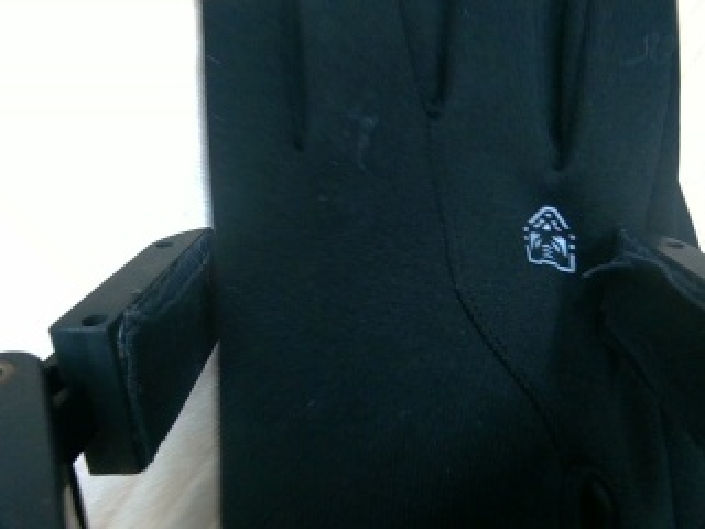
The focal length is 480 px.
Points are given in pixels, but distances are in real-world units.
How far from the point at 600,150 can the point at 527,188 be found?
1.8 cm

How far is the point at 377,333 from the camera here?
95 mm

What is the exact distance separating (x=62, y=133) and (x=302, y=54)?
0.061 metres

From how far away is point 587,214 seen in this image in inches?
3.91

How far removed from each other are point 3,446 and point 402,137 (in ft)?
0.277

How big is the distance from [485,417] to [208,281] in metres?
0.060

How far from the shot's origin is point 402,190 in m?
0.101

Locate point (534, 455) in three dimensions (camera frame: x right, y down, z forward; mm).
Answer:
(35, 37, 91)

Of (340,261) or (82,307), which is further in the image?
(340,261)

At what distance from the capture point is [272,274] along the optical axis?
0.322ft

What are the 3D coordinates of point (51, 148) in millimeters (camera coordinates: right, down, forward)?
(-71, -27, 117)

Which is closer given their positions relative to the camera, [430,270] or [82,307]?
[82,307]

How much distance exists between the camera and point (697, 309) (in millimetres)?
71

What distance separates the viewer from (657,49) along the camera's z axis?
0.107 metres

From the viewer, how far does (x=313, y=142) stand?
0.342 feet

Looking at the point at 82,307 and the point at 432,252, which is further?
the point at 432,252

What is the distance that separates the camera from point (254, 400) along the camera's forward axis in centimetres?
9.3

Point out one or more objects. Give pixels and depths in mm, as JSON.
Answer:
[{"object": "black glove", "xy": [430, 287], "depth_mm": 97}]
